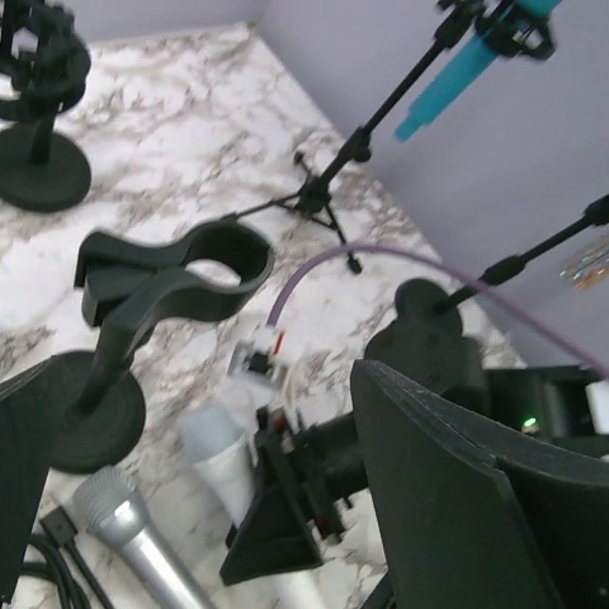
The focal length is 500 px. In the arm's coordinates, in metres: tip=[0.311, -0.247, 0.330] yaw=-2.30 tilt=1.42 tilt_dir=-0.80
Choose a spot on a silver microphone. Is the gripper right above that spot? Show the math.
Silver microphone: at (108, 501)
Where the gripper would land: (67, 513)
Error right in the picture: about 0.024 m
Error up in the picture: about 0.006 m
Picture right, in the arm's axes = (cos(yaw), sin(yaw)) = (cos(-2.30), sin(-2.30)) = (-0.666, -0.746)
Picture up, in the arm's axes = (-sin(yaw), cos(yaw)) = (0.746, -0.666)
Move = error right * picture right + error up * picture up = 0.024 * (-0.666, -0.746) + 0.006 * (0.746, -0.666) = (-0.012, -0.022) m
Goal = tip + move = (0.311, -0.247) + (-0.012, -0.022) = (0.299, -0.269) m
Length of the move = sqrt((-0.012)^2 + (-0.022)^2) = 0.025 m
Lined up (within 0.02 m)? 0.025 >= 0.02, so no
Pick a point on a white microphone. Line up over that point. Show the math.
White microphone: at (215, 444)
Where the gripper would land: (67, 513)
Error right in the picture: about 0.085 m
Error up in the picture: about 0.041 m
Picture right, in the arm's axes = (cos(yaw), sin(yaw)) = (cos(-2.30), sin(-2.30)) = (-0.666, -0.746)
Picture up, in the arm's axes = (-sin(yaw), cos(yaw)) = (0.746, -0.666)
Move = error right * picture right + error up * picture up = 0.085 * (-0.666, -0.746) + 0.041 * (0.746, -0.666) = (-0.026, -0.091) m
Goal = tip + move = (0.311, -0.247) + (-0.026, -0.091) = (0.285, -0.338) m
Length of the move = sqrt((-0.026)^2 + (-0.091)^2) = 0.095 m
Already lined up (within 0.02 m)? 0.095 >= 0.02, so no
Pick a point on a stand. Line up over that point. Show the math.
Stand: at (32, 165)
Where the gripper would land: (67, 513)
Error right in the picture: about -0.092 m
Error up in the picture: about 0.327 m
Picture right, in the arm's axes = (cos(yaw), sin(yaw)) = (cos(-2.30), sin(-2.30)) = (-0.666, -0.746)
Picture up, in the arm's axes = (-sin(yaw), cos(yaw)) = (0.746, -0.666)
Move = error right * picture right + error up * picture up = -0.092 * (-0.666, -0.746) + 0.327 * (0.746, -0.666) = (0.305, -0.149) m
Goal = tip + move = (0.311, -0.247) + (0.305, -0.149) = (0.616, -0.396) m
Length of the move = sqrt(0.305^2 + (-0.149)^2) = 0.339 m
Already lined up (within 0.02 m)? 0.339 >= 0.02, so no
